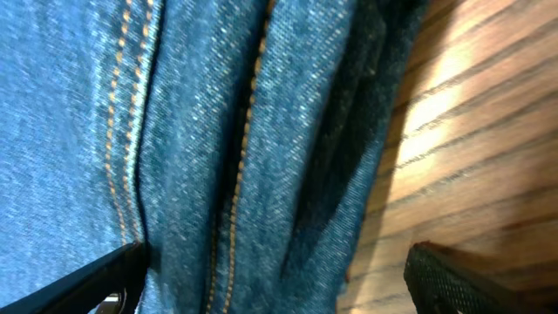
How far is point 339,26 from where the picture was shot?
0.055 m

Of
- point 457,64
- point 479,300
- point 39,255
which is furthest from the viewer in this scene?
point 39,255

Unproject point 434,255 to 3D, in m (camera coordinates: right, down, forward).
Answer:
(0.046, 0.029, 0.082)

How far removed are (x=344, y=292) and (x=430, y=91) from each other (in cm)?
8.2

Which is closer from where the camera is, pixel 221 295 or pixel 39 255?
pixel 221 295

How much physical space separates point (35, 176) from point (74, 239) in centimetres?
3.1

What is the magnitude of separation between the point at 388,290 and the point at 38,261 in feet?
0.508

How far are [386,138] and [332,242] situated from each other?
0.131ft

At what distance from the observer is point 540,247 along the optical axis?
7.9 cm

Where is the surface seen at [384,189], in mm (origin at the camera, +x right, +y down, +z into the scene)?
(38, 12, 100)

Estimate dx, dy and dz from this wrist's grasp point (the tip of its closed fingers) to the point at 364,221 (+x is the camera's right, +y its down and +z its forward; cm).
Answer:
(3.3, -1.1, 1.0)

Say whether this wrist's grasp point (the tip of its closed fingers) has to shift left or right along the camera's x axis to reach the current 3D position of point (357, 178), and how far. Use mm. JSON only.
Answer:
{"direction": "right", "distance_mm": 24}

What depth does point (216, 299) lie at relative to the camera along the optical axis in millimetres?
90

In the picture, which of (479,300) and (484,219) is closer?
(479,300)

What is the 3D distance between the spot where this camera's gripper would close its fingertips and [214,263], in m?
0.021

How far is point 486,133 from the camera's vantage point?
3.23 inches

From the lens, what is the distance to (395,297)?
10.3 centimetres

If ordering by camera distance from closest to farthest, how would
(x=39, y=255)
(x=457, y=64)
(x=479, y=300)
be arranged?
(x=479, y=300), (x=457, y=64), (x=39, y=255)

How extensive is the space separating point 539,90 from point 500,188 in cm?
2.8

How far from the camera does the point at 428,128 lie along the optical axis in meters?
0.090

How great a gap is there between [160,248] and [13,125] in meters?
0.087

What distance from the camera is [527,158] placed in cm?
7.8

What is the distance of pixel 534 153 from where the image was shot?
77mm

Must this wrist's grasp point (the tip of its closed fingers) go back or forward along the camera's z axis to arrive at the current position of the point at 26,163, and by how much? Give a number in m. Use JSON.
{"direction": "forward", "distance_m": 0.023}

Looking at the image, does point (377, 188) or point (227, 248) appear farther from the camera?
point (377, 188)

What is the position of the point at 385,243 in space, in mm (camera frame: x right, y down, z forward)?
(40, 32, 102)

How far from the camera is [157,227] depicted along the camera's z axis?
0.285 feet
